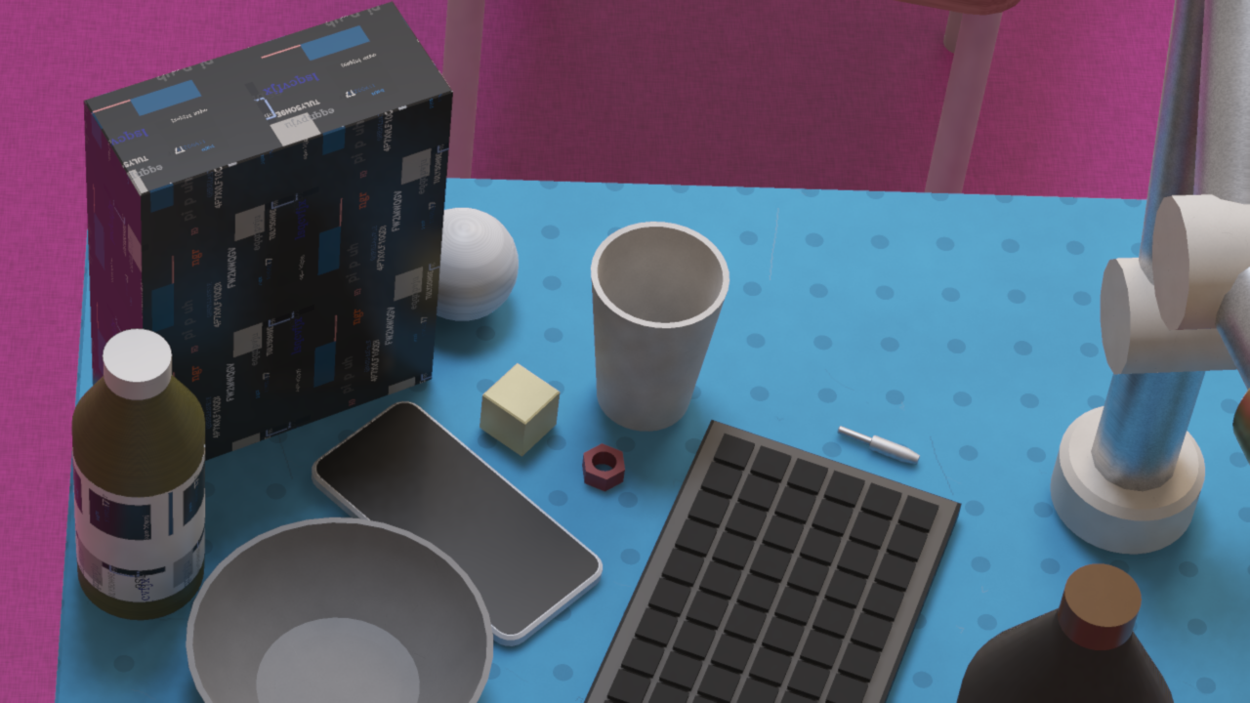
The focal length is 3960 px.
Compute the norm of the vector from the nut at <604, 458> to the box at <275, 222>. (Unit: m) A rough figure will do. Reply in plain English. 0.2m or so.
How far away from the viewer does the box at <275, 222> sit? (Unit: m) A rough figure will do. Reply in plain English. The box at <275, 222> sits about 1.8m away.
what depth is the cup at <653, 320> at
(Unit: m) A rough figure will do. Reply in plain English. It's roughly 2.0m from the lens.
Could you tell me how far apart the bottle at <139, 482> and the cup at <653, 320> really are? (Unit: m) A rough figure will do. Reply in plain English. Looks like 0.3m.
